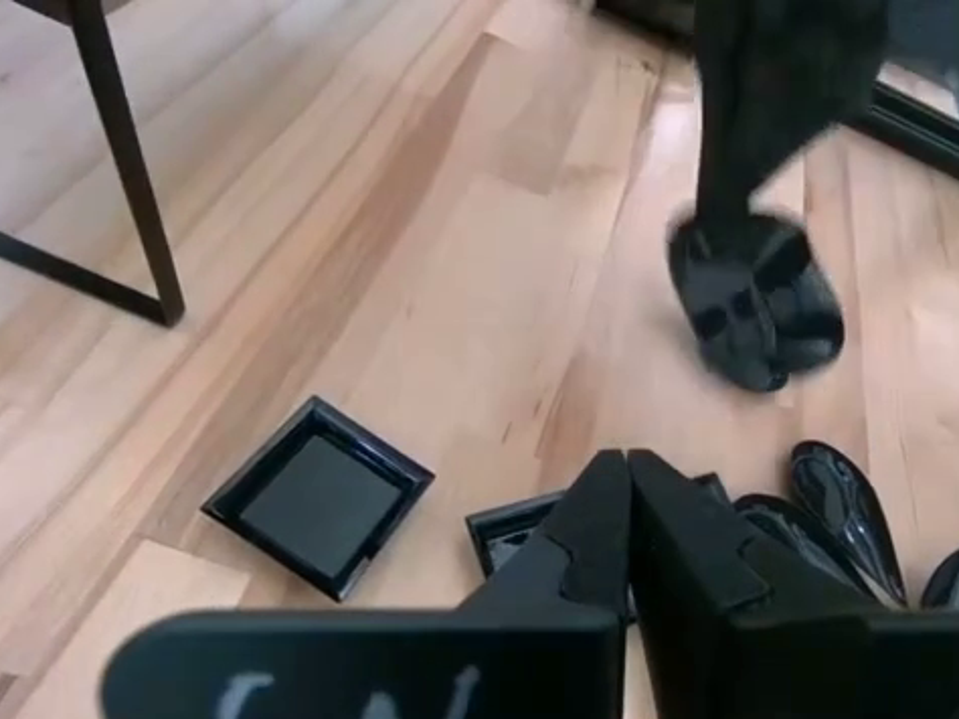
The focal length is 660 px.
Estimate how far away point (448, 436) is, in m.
0.30
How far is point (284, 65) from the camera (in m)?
0.40
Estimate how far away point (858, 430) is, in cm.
39.2
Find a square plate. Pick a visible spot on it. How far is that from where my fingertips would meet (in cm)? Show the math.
Where the fingertips would meet: pixel (630, 486), depth ≈ 11.0 cm
Square plate: pixel (314, 503), depth ≈ 26.0 cm
Ahead = object depth - fingertip depth = 26.0 - 11.0 = 15.0 cm
Right of the fingertips ≈ -11.2 cm
Down from the fingertips ≈ 3.4 cm
Distance = √(ahead² + right² + down²) = √(15.0² + (-11.2)² + 3.4²) = 19.0 cm
